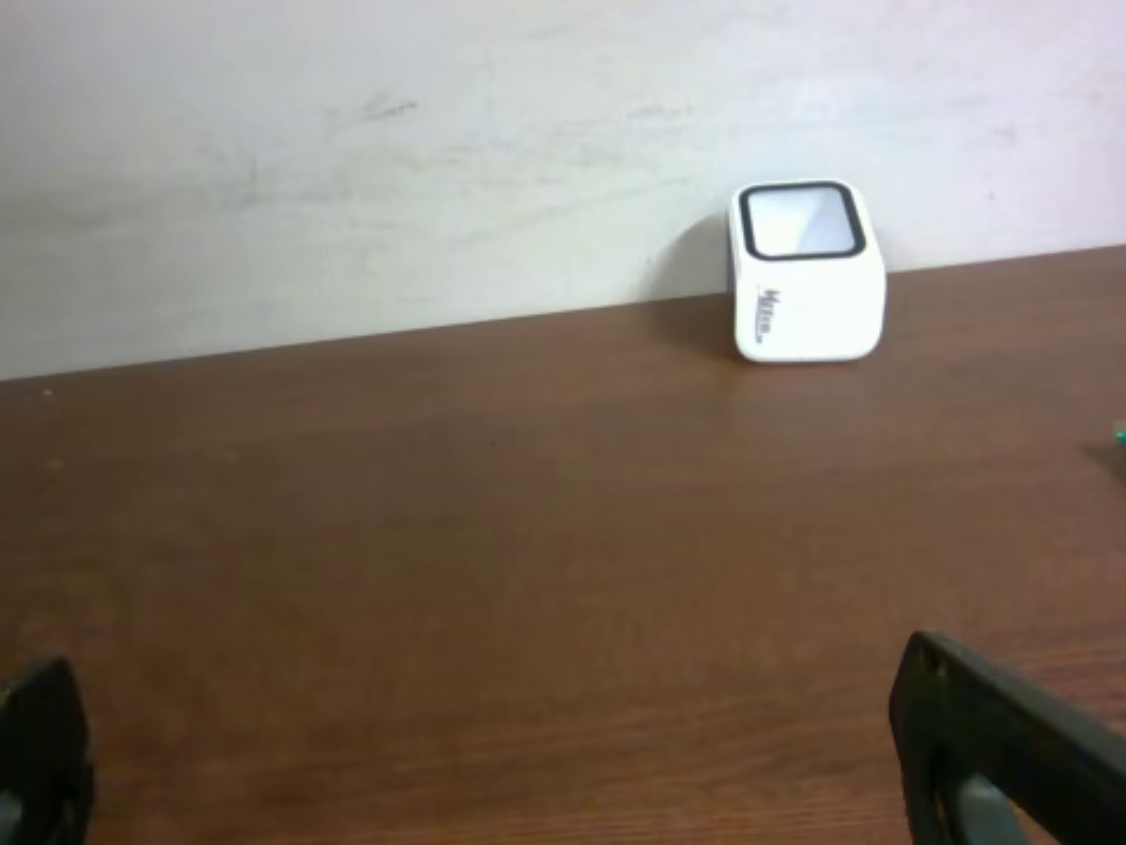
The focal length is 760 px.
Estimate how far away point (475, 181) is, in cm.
57.9
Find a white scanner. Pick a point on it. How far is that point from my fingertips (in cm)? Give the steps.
Where the fingertips would meet: at (462, 694), depth: about 9.5 cm
White scanner: at (810, 271), depth: about 48.1 cm
Forward = object depth - fingertip depth = 48.1 - 9.5 = 38.6 cm
Right of the fingertips: about 21.6 cm
Down from the fingertips: about -13.1 cm
Distance = sqrt(forward^2 + right^2 + down^2) = sqrt(38.6^2 + 21.6^2 + (-13.1)^2) = 46.1 cm
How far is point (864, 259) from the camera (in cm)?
48.0
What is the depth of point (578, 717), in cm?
28.9
